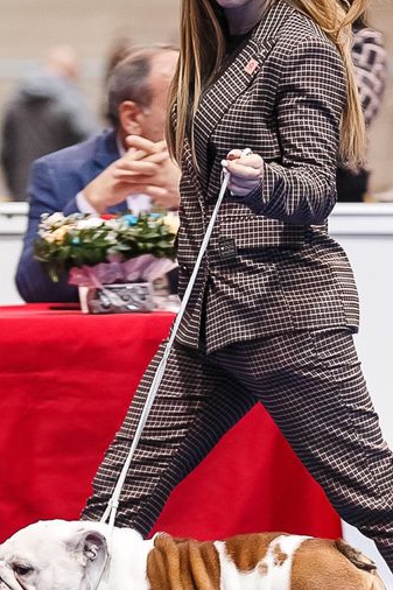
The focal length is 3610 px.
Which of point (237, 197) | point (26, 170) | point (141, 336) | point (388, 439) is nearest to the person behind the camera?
point (237, 197)

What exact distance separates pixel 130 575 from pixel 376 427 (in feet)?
2.56

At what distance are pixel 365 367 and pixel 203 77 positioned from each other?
12.4 ft

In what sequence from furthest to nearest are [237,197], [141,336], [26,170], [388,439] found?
[26,170]
[388,439]
[141,336]
[237,197]

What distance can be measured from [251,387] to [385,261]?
381 cm

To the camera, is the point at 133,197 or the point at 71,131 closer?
the point at 133,197

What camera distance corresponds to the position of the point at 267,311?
7.36 meters

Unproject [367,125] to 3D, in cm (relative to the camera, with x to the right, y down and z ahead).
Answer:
(54, -54, 1139)

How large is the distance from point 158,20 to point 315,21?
12102 millimetres

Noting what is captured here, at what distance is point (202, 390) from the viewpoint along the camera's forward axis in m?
7.67

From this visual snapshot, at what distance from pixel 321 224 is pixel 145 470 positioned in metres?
0.66

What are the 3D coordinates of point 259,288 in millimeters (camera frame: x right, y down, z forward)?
(129, -13, 7368)

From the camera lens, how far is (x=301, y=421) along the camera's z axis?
24.7 ft

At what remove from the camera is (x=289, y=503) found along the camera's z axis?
8854 millimetres

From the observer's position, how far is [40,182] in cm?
989

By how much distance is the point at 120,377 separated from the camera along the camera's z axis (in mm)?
8709

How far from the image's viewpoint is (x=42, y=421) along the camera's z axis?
8.70 m

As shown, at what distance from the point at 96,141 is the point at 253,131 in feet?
8.74

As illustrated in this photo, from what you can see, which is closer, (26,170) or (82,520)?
(82,520)

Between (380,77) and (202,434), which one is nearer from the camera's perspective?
(202,434)

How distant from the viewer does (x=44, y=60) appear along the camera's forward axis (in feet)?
62.4

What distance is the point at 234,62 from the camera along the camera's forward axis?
7.45m

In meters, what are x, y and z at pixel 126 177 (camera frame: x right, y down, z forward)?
(-0.18, -0.31, 9.43)
